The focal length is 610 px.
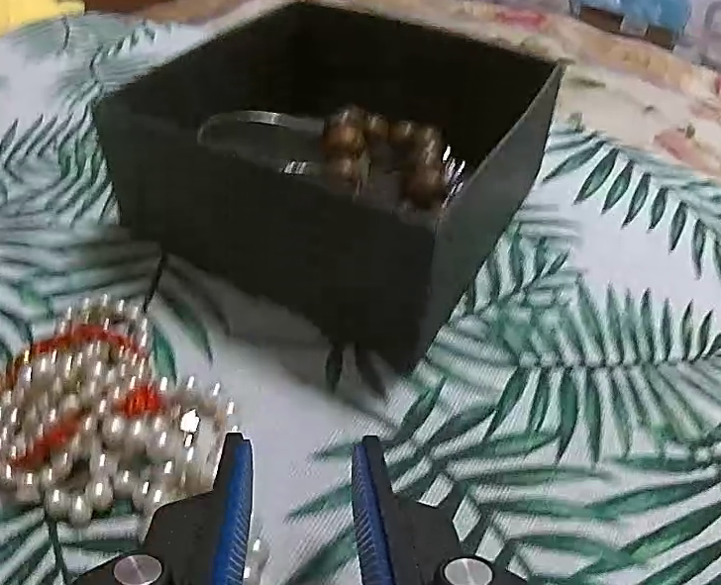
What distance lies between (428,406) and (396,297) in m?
0.035

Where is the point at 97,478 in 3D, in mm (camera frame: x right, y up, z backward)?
(-67, -48, -142)

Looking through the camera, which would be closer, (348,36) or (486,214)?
(486,214)

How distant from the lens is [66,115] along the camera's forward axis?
29.6cm

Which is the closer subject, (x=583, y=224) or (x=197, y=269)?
(x=197, y=269)

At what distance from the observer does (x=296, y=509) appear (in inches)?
5.93

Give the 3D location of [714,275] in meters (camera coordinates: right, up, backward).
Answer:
(0.148, 0.008, -0.224)

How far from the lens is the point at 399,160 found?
236mm

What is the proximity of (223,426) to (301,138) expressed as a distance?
133 millimetres

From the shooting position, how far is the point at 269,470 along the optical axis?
15.9 centimetres

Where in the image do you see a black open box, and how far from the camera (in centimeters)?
[306, 252], 17.5 centimeters

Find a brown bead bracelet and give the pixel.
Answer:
[394, 146]

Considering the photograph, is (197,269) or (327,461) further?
(197,269)

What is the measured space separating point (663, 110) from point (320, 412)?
107.1cm

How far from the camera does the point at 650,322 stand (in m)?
0.204

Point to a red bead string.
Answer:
(142, 400)

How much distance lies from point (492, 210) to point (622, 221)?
0.287 ft

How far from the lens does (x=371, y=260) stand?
162 mm

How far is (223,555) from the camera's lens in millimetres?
83

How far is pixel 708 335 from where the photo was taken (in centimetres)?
20.0
